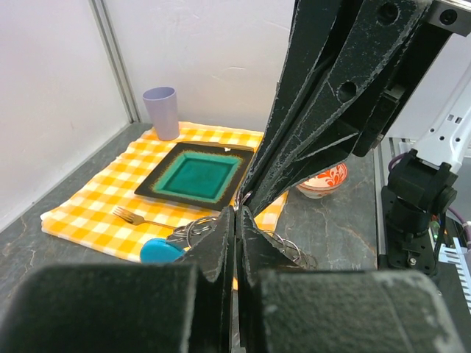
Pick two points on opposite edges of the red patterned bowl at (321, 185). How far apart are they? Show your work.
Actual size: about 9.3 cm
Opposite edges: (304, 194), (347, 172)
Size in the image = sqrt((347 - 304)^2 + (194 - 172)^2) = 48 px
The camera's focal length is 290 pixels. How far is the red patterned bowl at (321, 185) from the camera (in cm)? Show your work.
Depth = focal length * actual size / size in the image = 290 * 9.3 / 48 = 56.2 cm
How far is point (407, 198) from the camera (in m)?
0.438
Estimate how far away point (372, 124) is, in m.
0.162
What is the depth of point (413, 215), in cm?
46.2
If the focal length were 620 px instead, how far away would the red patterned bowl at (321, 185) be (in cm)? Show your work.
Depth = focal length * actual size / size in the image = 620 * 9.3 / 48 = 120.1 cm
